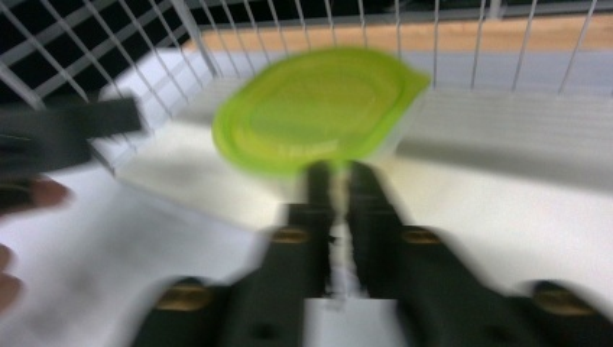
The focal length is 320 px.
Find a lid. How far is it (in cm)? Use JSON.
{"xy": [314, 109], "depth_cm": 16.6}
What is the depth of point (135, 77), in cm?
45.8
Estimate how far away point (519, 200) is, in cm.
16.1
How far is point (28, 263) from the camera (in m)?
0.252
